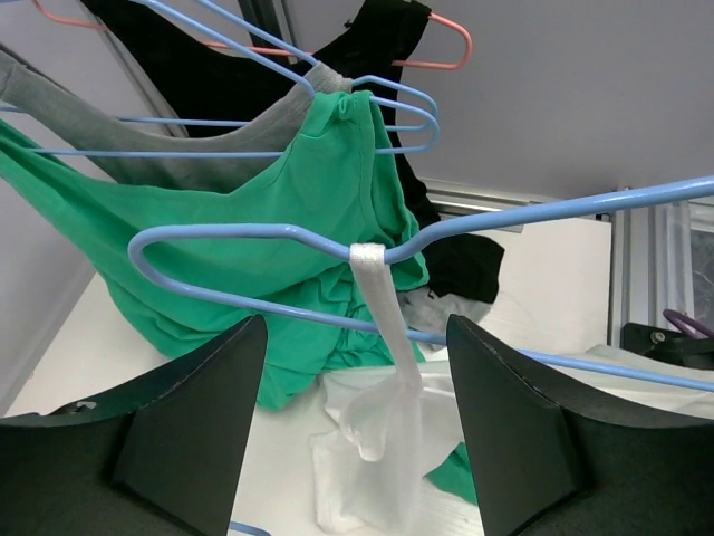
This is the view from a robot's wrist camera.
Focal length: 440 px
The distance from the gripper fingertips to the cloth near (97,214) is what?
Answer:
12.7 inches
In the left-right direction, how far is the black garment near (206,84) from the fingers?
Answer:
5.8 inches left
If we only count the gripper's forward direction, how far is the black garment near (206,84) from the fingertips?
Answer:
12.8 inches
Compute the lateral displacement of the grey garment near (85,127) from the center of the fingertips.
Answer:
8.3 inches left
